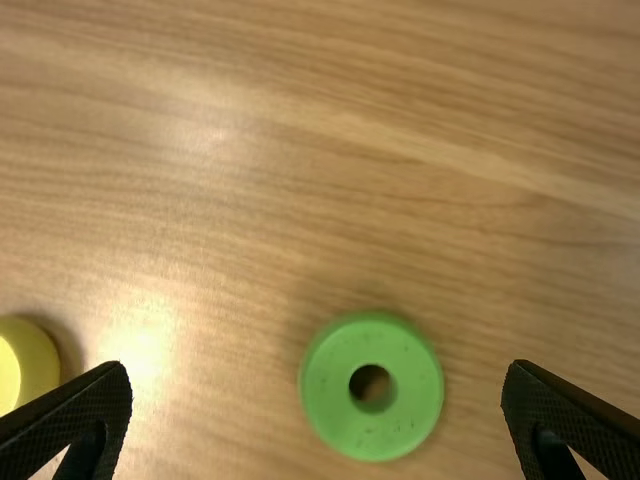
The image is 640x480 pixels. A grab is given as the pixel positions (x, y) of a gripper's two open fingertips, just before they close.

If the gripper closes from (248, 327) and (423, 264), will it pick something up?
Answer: No

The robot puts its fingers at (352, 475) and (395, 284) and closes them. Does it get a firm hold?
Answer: Yes

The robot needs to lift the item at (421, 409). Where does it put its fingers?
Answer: [[280, 411], [456, 339]]

